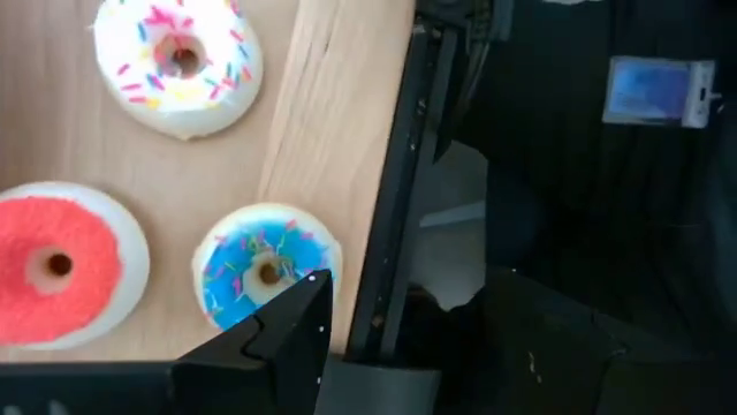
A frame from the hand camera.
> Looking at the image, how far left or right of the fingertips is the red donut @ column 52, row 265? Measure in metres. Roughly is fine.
left: 0.11 metres
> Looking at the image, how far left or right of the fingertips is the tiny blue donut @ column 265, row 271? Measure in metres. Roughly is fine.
left: 0.05 metres
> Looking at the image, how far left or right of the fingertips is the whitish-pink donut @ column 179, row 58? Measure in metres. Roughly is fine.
left: 0.08 metres
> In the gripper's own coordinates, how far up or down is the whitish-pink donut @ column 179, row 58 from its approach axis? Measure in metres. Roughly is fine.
up: 0.06 metres
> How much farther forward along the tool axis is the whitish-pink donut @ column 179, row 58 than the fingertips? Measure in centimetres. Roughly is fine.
4 centimetres
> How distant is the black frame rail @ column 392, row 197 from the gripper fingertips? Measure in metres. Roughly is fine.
0.06 metres
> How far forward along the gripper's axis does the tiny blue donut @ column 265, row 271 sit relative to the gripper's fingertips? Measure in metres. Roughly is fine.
0.02 metres
